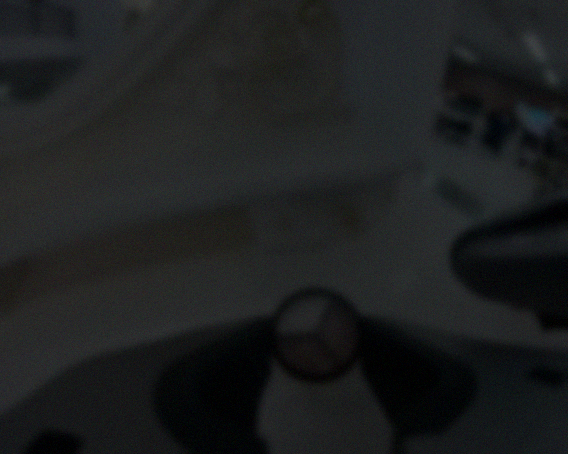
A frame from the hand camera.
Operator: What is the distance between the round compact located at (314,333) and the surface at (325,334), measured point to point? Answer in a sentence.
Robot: The real-world distance between the round compact located at (314,333) and the surface at (325,334) is approximately 0.2 inches.
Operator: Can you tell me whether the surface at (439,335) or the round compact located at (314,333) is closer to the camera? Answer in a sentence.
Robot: Of the surface at (439,335) and the round compact located at (314,333), the camera is closer to the surface at (439,335).
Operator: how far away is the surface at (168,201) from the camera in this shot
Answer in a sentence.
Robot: The surface at (168,201) has a depth from the camera of 5.1 inches.
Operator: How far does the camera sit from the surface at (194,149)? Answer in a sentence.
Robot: In camera coordinates, the surface at (194,149) has a depth of 8.3 inches.
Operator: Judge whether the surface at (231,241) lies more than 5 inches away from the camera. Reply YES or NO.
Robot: YES
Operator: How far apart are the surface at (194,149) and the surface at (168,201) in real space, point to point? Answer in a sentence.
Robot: The direct distance between the surface at (194,149) and the surface at (168,201) works out to 4.4 inches.
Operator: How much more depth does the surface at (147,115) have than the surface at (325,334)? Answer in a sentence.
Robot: The extra depth of the surface at (147,115) over the surface at (325,334) is 3.3 inches.
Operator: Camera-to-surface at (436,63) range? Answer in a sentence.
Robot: Seen from the camera, the surface at (436,63) lies at a depth of 10.4 inches.
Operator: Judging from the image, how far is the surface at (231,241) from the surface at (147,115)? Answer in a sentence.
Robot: The direct distance between the surface at (231,241) and the surface at (147,115) works out to 6.5 inches.
